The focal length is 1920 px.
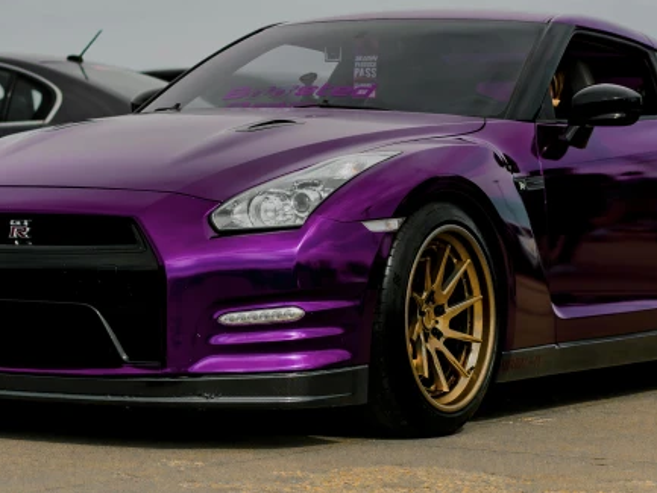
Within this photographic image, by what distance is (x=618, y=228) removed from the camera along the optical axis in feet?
23.6

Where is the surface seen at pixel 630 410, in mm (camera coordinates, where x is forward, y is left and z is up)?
(7150, -1123, -609)

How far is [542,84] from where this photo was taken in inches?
280

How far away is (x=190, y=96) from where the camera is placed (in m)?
7.65

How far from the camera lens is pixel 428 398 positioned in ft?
20.2

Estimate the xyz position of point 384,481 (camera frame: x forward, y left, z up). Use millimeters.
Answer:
(5369, -156, -655)

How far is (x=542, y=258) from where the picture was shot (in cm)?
673

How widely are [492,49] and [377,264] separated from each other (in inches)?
66.0

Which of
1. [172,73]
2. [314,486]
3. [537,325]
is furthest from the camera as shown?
[172,73]

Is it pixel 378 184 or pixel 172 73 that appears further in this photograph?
pixel 172 73

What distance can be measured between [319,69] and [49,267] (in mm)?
1940

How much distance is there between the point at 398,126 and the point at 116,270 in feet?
3.92

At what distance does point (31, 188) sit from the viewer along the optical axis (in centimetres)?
611

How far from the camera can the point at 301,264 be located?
5785mm

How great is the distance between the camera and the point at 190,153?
622 centimetres

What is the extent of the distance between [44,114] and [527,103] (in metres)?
5.05

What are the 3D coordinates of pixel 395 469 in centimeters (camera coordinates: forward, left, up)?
(558, -19, -65)

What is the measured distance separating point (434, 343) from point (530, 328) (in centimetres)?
53

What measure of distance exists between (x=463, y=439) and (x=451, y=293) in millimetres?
486

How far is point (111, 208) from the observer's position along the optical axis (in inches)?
232

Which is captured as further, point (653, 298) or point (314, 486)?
point (653, 298)

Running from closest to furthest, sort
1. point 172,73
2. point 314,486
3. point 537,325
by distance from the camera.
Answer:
point 314,486 < point 537,325 < point 172,73

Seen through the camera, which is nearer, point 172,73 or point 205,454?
point 205,454
